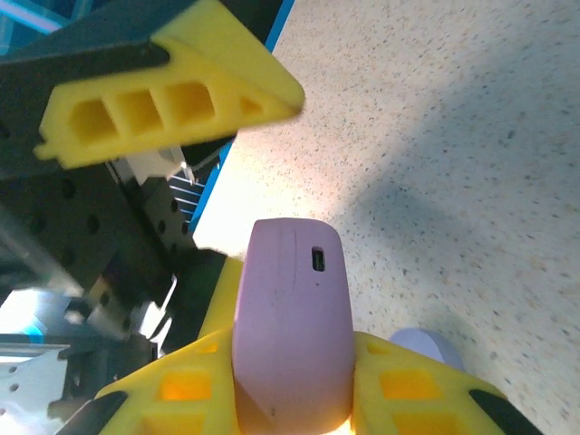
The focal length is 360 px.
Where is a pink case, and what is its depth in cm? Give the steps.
Location: (293, 346)
Endpoints: (234, 326), (352, 326)
Apparent size = 352 − 234 = 118 px
Real size ≈ 2.5 cm
Distance = focal length × real size ÷ apparent size = 360 × 2.5 ÷ 118 = 7.6 cm
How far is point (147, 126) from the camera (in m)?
0.090
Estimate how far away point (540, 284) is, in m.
0.175
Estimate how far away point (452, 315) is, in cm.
20.7
